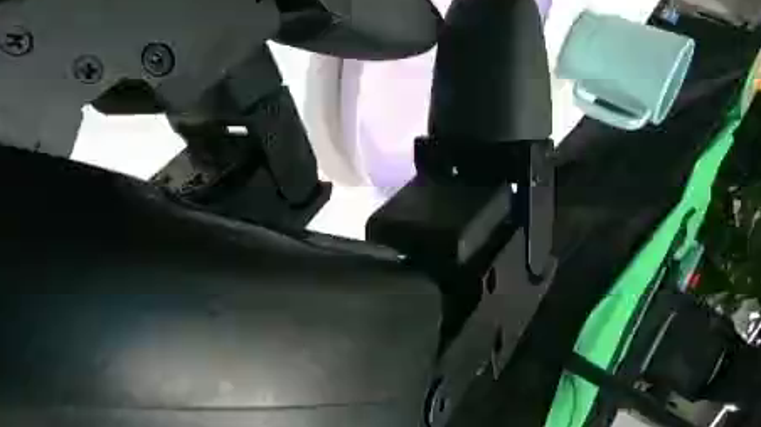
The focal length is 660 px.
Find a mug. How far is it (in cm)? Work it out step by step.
Location: (628, 66)
Edges: (561, 52), (678, 91)
Span in the image = √((678 - 561)² + (91 - 52)²) = 123 px
Physical span ≈ 10.8 cm
Distance = focal length × physical span / span in the image = 660 × 10.8 / 123 = 58.0 cm
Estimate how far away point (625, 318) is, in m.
1.043
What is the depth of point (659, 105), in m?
0.542
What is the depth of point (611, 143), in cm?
103.9
